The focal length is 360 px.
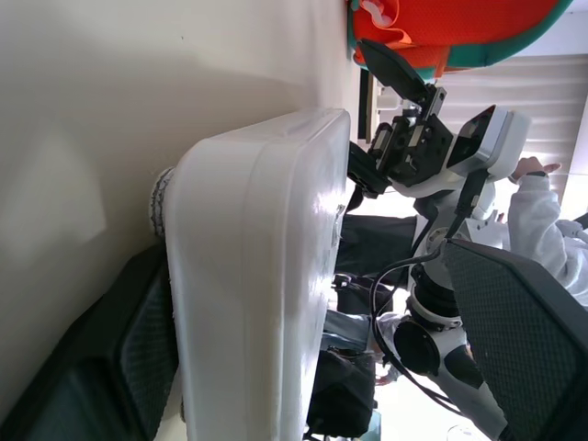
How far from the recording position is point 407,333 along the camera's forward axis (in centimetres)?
40.0

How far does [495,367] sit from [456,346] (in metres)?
0.338

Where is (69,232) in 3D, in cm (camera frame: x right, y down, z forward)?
(-3.9, 0.2, 6.3)

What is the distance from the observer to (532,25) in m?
0.379

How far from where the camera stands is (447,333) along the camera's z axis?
1.248 ft

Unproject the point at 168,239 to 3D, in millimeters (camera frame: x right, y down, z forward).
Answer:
(-21, 3, 62)

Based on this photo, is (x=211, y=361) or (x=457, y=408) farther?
(x=457, y=408)

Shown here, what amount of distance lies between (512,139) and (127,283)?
10.02 inches

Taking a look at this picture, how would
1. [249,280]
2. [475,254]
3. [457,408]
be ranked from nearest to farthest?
[249,280] < [475,254] < [457,408]

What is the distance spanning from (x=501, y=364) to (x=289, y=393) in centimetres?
4.4

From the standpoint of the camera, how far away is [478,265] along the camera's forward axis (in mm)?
82

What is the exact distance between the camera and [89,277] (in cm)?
6.8

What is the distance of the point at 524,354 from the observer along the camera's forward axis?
0.221 feet

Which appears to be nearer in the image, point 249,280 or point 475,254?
point 249,280

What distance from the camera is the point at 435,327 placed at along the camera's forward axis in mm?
382

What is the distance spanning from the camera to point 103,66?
0.212 feet

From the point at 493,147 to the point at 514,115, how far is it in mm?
25

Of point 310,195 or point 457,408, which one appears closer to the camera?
point 310,195

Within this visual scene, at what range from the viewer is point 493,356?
0.076 metres

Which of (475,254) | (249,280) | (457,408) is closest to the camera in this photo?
(249,280)

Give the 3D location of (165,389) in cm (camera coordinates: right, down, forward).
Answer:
(-2.5, 3.3, 7.0)

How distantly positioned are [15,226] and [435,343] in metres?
0.396
